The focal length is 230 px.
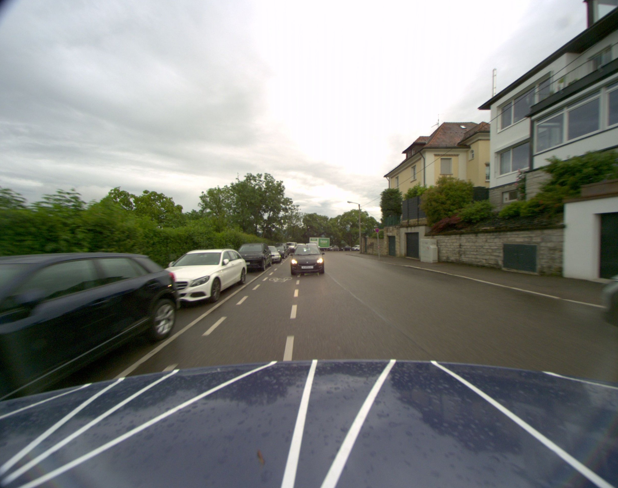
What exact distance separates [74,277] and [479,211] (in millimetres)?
15558

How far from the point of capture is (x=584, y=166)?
27.1 ft

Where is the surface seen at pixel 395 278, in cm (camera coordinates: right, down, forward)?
(386, 155, 1016)

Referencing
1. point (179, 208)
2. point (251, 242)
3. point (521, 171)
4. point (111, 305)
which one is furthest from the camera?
point (179, 208)

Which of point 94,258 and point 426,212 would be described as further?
point 426,212

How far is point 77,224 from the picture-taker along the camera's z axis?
7252 mm

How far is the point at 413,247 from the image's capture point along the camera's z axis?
1959cm

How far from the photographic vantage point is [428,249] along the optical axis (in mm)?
15555

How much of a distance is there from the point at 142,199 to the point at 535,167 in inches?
1362

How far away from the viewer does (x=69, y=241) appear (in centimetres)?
636

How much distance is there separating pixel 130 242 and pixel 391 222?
21.7 metres

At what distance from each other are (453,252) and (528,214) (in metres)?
4.63

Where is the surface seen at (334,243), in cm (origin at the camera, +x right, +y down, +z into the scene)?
(862, -20, 7439)

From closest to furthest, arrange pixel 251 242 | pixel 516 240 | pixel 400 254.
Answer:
pixel 516 240, pixel 400 254, pixel 251 242

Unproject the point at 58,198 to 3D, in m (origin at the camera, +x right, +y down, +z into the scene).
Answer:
(-7.36, -1.33, 7.04)

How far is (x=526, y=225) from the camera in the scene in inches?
373

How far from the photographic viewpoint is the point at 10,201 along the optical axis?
616 cm

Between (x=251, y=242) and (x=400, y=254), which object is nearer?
(x=400, y=254)

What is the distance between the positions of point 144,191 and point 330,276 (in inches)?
1114

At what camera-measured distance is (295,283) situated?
9730mm

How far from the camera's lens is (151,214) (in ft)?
85.5

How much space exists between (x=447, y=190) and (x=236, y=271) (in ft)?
46.1

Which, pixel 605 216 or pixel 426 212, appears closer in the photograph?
pixel 605 216
